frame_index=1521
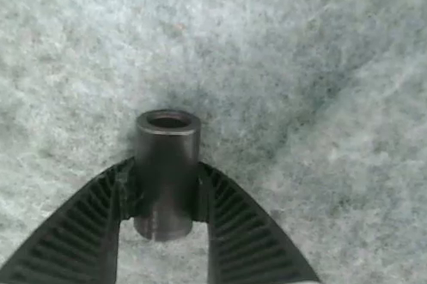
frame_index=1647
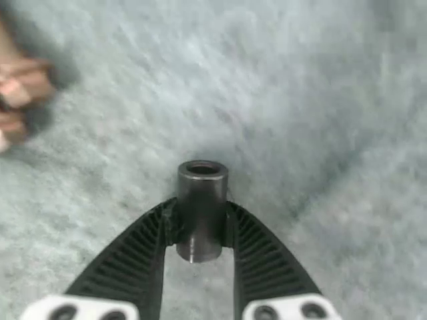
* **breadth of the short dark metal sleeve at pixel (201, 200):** 0.7 in.
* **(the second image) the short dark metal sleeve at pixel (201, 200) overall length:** 1.5 in.
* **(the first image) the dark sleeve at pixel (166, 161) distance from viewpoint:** 4.0 in.
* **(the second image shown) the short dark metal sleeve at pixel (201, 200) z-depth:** 4.2 in.
